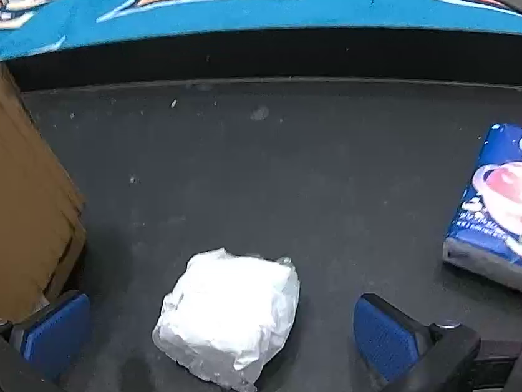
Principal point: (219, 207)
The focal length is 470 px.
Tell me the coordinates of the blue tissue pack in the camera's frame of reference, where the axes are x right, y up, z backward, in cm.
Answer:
(10.7, -1.0, -14.5)
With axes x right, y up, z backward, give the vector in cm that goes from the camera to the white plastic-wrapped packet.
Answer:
(0.2, -4.2, -13.9)
